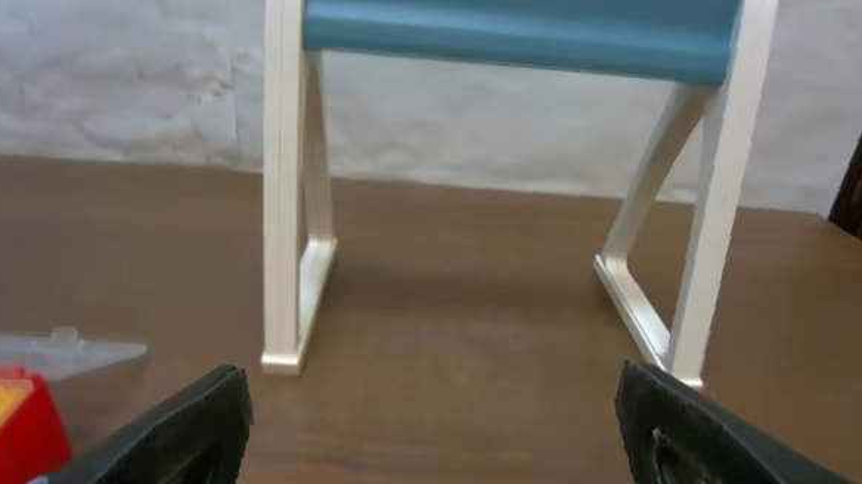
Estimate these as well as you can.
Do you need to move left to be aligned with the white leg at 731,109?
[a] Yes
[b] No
b

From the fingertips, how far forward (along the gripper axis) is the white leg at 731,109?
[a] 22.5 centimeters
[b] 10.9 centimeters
a

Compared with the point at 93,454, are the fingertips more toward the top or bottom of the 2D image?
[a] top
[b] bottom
a

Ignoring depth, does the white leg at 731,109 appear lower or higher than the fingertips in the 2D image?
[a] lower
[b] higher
b

